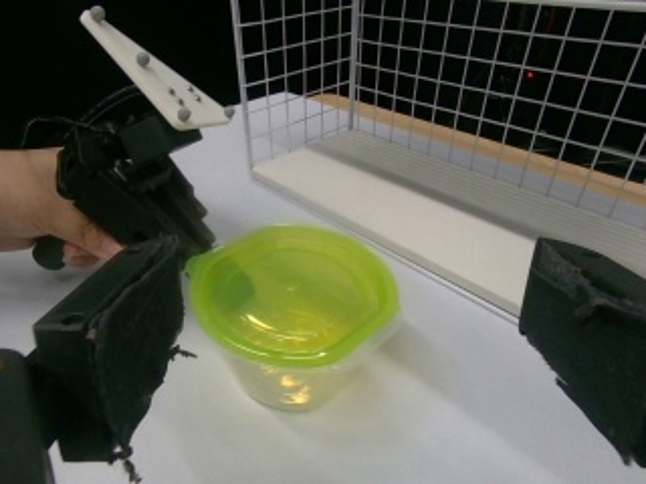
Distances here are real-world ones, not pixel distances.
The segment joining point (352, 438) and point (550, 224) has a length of 0.247 m.
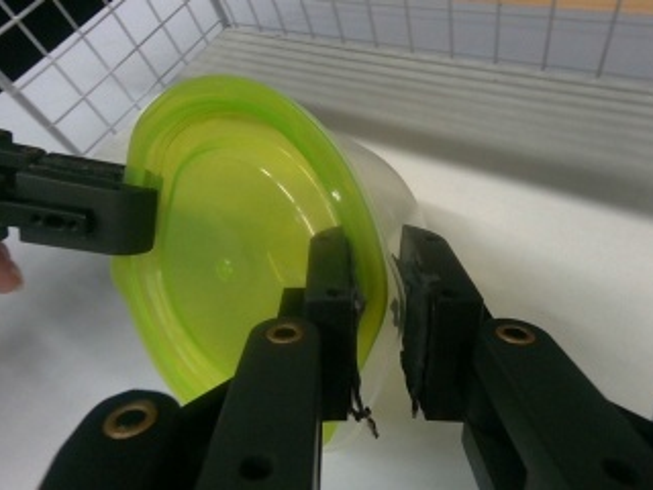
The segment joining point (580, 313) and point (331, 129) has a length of 0.152 m.
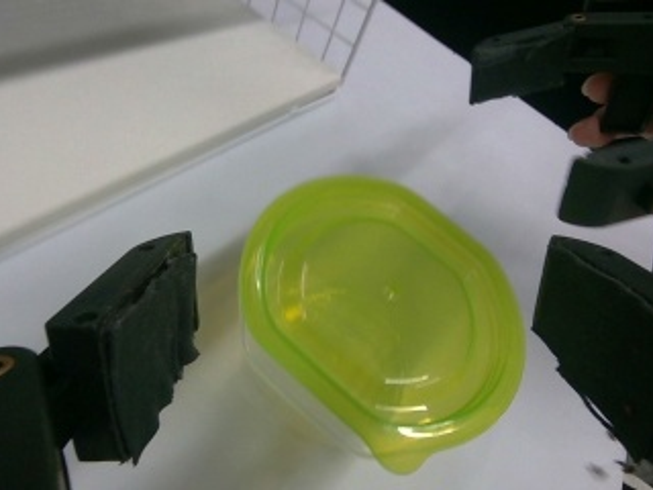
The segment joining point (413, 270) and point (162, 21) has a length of 0.235 m.
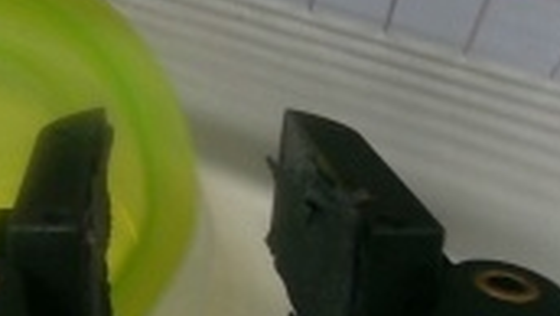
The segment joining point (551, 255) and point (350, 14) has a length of 0.098 m.
